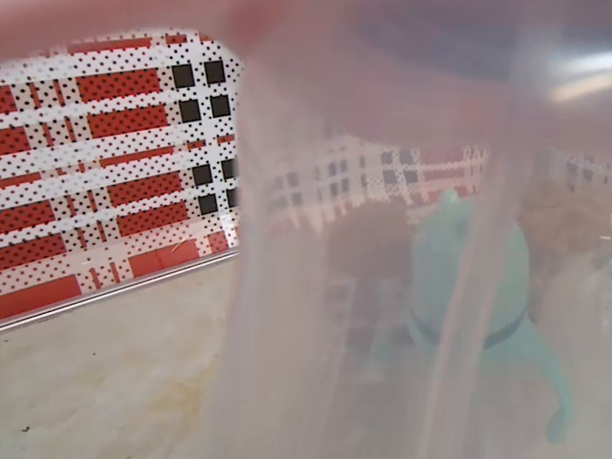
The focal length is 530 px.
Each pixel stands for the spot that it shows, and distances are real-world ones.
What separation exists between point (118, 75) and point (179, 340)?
24.3 centimetres

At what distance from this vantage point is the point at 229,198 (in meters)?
0.670

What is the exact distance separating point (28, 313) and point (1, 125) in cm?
16.6

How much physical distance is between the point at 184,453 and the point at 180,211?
307 millimetres

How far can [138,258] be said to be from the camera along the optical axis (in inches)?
25.69

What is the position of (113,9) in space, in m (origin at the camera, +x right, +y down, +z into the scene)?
(-0.021, -0.024, 0.073)

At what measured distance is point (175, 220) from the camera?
65.3cm

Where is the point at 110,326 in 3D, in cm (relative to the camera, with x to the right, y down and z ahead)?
(-16.0, 8.0, 53.8)

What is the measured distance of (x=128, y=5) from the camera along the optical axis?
0.072m

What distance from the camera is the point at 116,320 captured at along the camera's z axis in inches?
21.38

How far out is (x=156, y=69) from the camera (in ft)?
1.927

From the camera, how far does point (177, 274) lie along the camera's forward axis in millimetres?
610

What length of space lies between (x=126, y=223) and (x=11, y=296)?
0.114 m

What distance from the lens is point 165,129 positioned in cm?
61.3

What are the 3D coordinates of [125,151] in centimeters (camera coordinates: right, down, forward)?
(-16.6, -7.1, 60.6)

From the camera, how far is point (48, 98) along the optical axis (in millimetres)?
564
